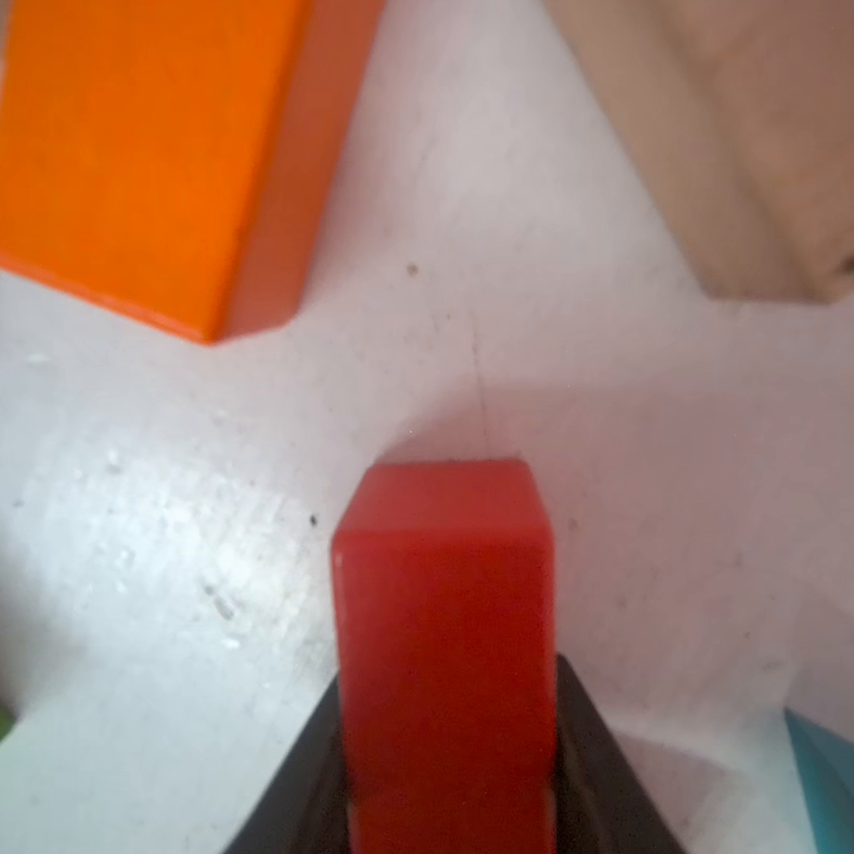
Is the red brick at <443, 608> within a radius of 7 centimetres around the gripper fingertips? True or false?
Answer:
true
